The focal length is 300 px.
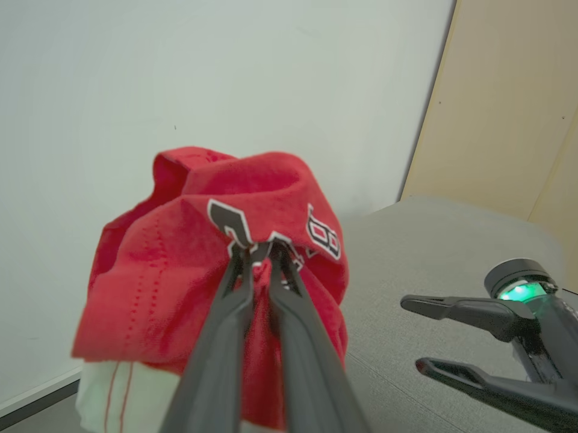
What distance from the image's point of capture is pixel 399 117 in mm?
1446

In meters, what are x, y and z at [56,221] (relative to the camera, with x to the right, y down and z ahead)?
(-0.431, 0.007, 0.494)

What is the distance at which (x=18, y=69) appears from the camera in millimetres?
399

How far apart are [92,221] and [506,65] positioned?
1509mm

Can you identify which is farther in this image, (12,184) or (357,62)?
(357,62)

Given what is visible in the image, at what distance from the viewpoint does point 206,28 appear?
615 mm

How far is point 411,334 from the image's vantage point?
0.51 m

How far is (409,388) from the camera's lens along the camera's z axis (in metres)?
0.44

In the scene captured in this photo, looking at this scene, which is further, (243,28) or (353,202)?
(353,202)

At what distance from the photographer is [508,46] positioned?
3.916 ft

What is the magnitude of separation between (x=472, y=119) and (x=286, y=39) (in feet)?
3.16

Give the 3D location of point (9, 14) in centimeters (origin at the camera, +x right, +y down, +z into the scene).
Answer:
(-40.3, -29.7, 37.4)

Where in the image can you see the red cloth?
(157, 277)

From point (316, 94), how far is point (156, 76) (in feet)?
1.72

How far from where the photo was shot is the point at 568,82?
110.3 centimetres

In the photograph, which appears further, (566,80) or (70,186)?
(566,80)

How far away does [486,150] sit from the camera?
133.5cm

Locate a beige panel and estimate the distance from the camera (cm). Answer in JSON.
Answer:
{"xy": [530, 108], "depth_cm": 119.4}

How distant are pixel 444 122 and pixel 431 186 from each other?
291mm
